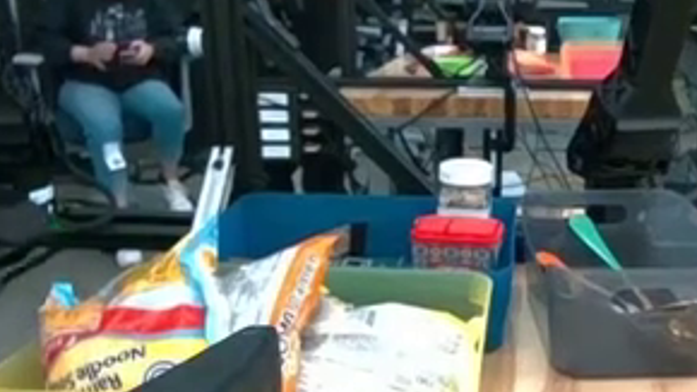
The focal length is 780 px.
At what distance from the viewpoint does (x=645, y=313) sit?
1.540 ft

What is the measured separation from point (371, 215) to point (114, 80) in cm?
280.9

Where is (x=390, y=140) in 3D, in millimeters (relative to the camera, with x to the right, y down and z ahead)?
(43, -52, 758)

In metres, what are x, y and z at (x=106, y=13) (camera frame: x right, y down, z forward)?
(-0.915, -0.702, 3.226)

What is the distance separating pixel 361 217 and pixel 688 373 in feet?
1.01

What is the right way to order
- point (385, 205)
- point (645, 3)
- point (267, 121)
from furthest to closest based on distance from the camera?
point (267, 121)
point (385, 205)
point (645, 3)

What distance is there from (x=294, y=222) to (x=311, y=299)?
1.089ft

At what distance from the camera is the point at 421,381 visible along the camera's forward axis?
14.45 inches

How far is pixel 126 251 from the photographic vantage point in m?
0.81

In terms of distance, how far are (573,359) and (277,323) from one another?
0.22 m

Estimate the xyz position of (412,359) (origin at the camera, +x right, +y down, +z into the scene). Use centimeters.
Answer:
(3.1, 7.9, 37.5)

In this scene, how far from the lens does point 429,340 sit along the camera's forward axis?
1.264 ft

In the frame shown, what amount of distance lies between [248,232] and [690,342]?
0.40 meters

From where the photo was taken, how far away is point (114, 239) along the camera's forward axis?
2.720 ft

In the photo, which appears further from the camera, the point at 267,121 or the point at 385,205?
the point at 267,121

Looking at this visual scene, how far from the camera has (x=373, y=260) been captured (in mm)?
685

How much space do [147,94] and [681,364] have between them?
118.58 inches

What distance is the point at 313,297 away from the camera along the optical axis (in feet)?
1.27

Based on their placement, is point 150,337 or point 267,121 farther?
point 267,121

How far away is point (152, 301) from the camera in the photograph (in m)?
0.42

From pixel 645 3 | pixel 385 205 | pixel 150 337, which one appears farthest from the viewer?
pixel 385 205

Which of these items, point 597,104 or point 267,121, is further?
point 267,121

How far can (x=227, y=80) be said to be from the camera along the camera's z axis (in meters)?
0.76
